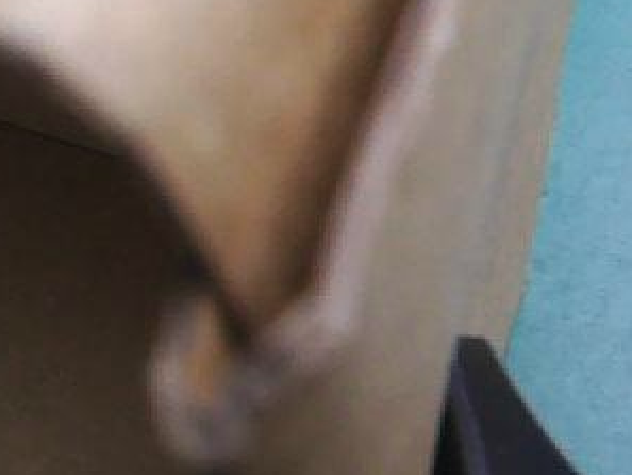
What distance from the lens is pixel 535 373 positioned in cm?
22.6

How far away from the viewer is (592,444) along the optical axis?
0.22 meters

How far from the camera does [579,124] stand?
251mm

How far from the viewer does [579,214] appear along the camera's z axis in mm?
241

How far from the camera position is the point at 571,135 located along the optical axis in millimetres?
250
